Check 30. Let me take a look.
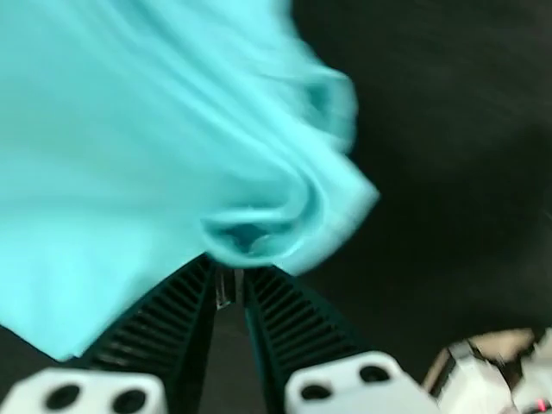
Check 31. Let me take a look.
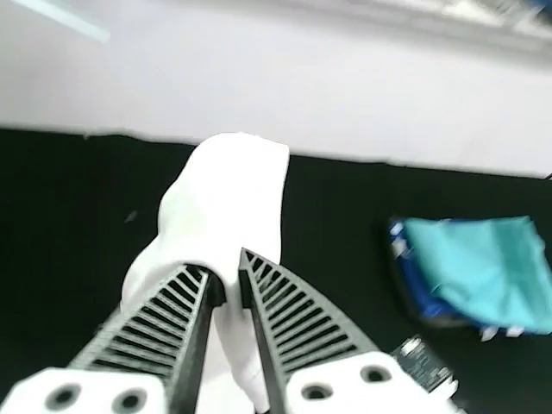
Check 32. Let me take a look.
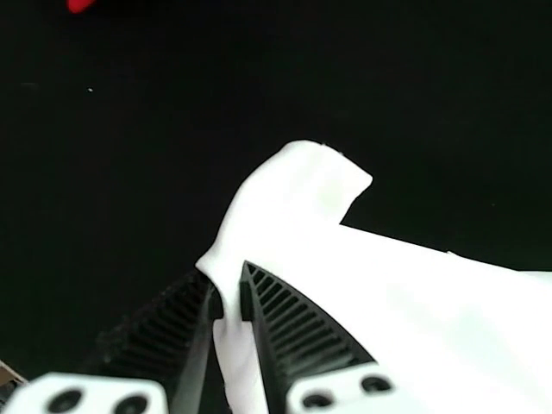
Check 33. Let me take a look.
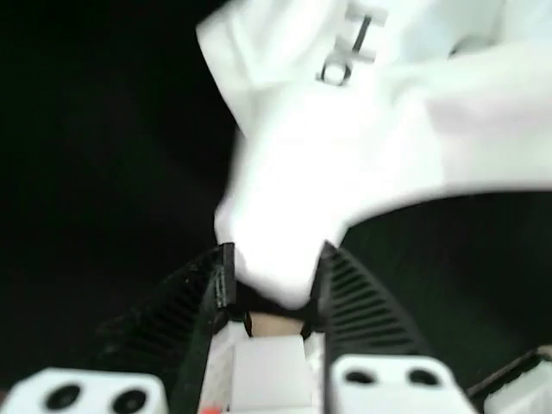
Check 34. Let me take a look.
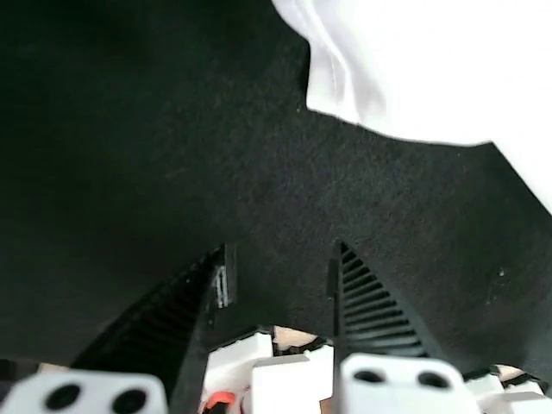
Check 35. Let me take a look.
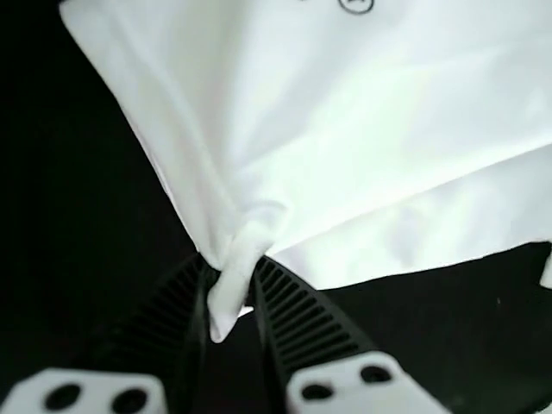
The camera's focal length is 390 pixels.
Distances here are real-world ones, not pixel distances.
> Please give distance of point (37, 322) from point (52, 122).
Just about 10.6 centimeters.
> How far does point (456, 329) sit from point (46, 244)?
Roughly 20.3 centimeters in a straight line.
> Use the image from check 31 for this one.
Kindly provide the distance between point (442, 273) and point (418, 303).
Close to 5.5 centimeters.
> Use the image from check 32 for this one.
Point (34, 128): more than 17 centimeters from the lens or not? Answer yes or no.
Yes
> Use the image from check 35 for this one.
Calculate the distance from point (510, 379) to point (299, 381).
Estimated: 19.1 centimeters.
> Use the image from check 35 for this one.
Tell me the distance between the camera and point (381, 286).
I'd say 19.0 centimeters.
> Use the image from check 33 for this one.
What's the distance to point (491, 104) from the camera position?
Somewhere near 17.7 centimeters.
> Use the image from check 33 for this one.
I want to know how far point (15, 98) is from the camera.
Looks like 20.3 centimeters.
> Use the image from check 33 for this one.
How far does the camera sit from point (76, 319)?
It's 24.5 centimeters away.
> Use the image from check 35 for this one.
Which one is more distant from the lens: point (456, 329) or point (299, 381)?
Point (456, 329) is more distant.
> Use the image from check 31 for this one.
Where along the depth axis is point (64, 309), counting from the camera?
46.5 centimeters, roughly.
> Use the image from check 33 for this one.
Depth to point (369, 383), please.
I'd say 7.7 centimeters.
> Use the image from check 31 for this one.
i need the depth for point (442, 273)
53.1 centimeters or so.
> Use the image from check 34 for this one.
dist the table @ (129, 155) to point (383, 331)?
I'd say 12.3 centimeters.
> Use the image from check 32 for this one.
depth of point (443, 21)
Roughly 18.3 centimeters from the viewpoint.
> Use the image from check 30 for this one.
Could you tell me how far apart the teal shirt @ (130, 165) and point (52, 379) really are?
8.4 centimeters or so.
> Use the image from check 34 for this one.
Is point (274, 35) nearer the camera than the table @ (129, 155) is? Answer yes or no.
Yes
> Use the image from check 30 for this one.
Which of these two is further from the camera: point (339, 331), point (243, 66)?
Point (243, 66) lies farther out.
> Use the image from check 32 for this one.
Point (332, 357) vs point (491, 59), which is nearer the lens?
Pretty sure it's point (332, 357).
